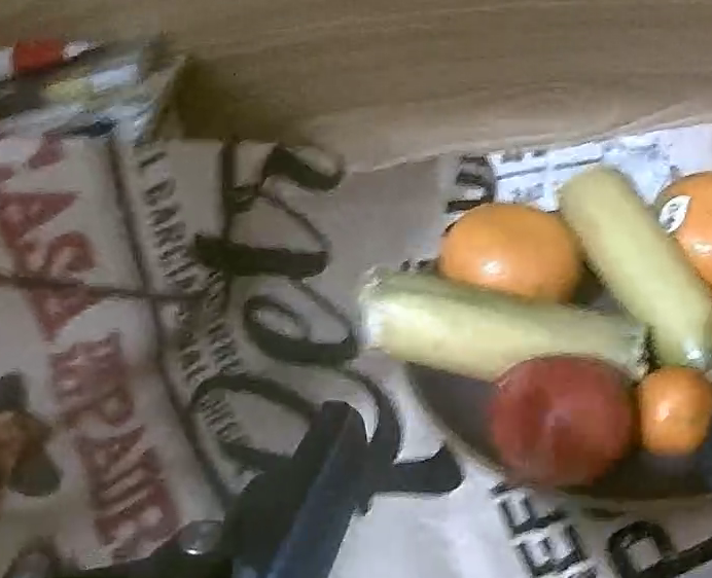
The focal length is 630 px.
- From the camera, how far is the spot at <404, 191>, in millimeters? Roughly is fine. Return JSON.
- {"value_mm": 329}
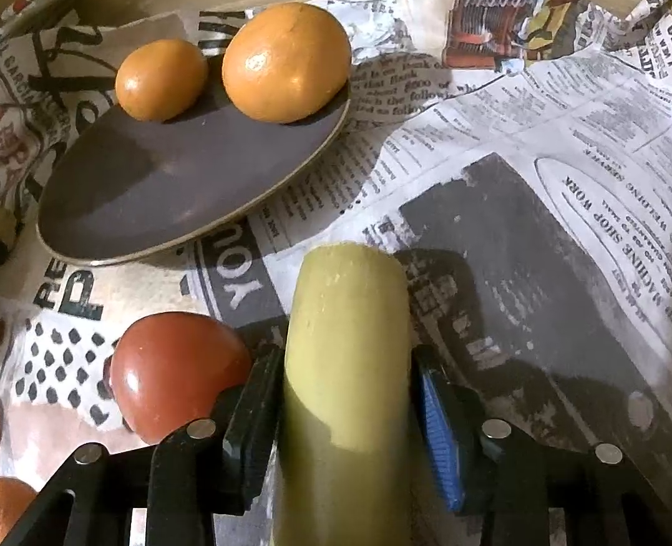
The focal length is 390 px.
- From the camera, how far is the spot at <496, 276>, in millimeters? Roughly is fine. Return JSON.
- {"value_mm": 132}
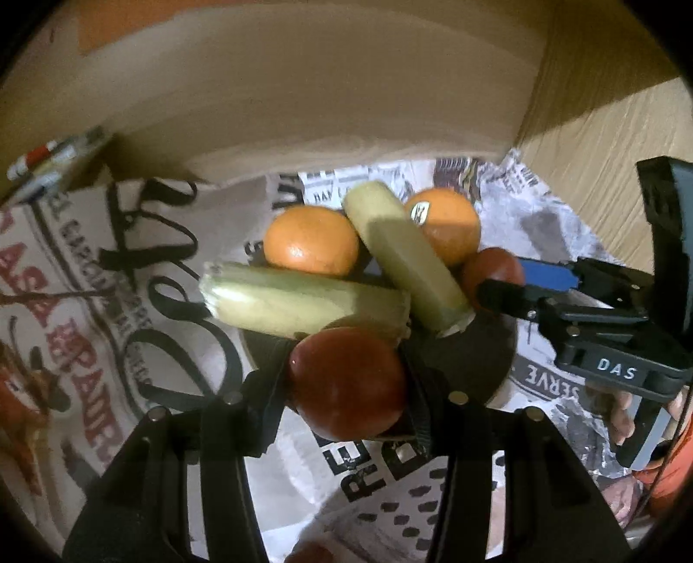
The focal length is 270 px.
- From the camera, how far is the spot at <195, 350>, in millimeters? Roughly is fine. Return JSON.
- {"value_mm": 148}
